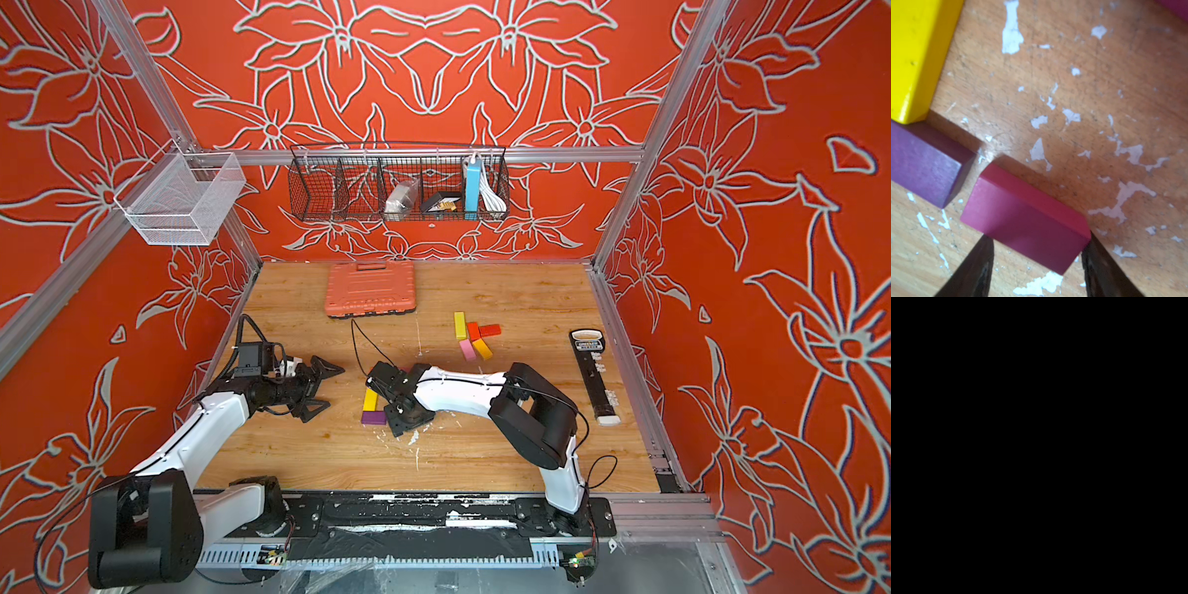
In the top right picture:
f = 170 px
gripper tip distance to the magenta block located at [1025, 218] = 2.3 cm.
